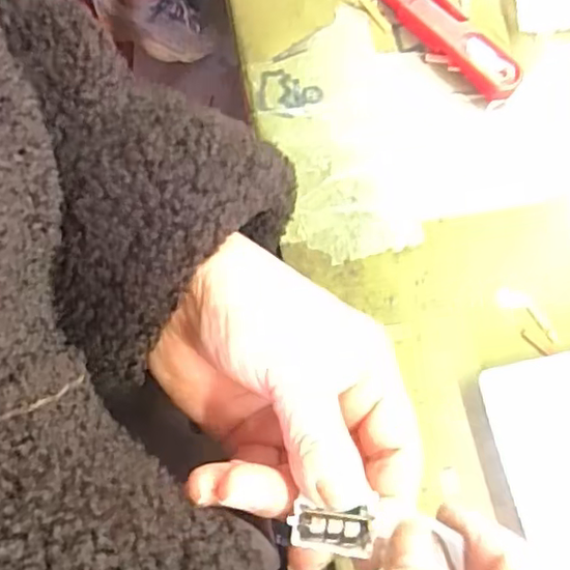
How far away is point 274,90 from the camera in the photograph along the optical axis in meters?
0.327

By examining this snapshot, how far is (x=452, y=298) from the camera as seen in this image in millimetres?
311

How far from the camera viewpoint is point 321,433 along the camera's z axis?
0.207 m

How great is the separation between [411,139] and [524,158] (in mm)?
56

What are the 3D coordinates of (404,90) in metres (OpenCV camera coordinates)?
(0.059, -0.097, 0.332)

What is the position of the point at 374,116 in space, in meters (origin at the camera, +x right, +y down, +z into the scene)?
(0.044, -0.083, 0.327)

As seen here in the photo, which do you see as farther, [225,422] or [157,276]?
[225,422]

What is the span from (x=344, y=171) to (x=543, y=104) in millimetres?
108

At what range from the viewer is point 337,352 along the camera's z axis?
23.3 cm

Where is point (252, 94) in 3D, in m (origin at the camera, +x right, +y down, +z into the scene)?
(-0.016, -0.095, 0.327)

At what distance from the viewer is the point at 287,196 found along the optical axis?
0.271 meters

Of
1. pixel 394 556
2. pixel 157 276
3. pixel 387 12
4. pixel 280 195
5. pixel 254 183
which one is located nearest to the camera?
pixel 394 556

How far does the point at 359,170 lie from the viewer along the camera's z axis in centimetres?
31.8

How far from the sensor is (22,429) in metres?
0.160

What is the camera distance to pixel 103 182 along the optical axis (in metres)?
0.220

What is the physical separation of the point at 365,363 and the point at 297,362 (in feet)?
0.090

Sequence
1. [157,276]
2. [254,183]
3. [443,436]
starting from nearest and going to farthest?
[157,276] < [254,183] < [443,436]

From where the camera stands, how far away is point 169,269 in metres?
0.214

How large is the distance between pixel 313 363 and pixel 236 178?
7.0cm

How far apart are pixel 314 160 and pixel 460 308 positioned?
0.099m

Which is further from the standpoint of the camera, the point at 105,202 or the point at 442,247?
the point at 442,247

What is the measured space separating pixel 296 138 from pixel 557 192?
0.427 feet

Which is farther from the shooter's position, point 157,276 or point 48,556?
point 157,276
